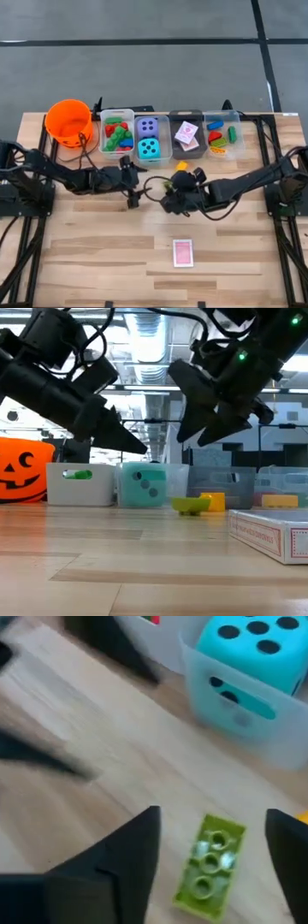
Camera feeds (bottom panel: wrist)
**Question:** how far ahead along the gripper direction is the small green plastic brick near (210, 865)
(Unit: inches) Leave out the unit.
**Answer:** 2.1

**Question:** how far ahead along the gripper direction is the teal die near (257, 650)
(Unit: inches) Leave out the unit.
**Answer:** 4.6

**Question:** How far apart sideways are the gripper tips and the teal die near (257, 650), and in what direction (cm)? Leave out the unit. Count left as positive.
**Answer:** -3.8

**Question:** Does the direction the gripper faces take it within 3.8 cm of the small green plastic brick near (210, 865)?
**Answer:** No

